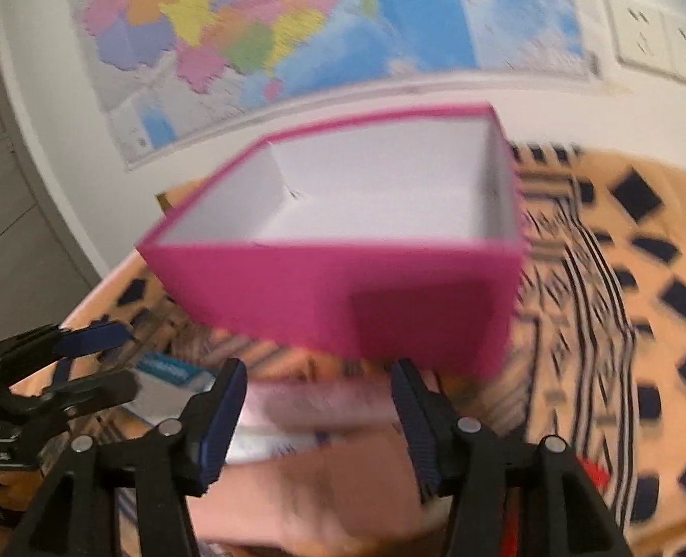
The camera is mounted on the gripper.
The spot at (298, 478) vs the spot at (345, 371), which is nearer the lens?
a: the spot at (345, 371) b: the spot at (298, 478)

b

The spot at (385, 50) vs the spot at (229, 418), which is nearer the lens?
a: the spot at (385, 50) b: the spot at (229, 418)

b

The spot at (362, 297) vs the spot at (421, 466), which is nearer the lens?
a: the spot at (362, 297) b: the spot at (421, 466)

b

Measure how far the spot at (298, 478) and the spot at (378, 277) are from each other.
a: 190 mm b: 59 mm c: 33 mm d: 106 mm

d

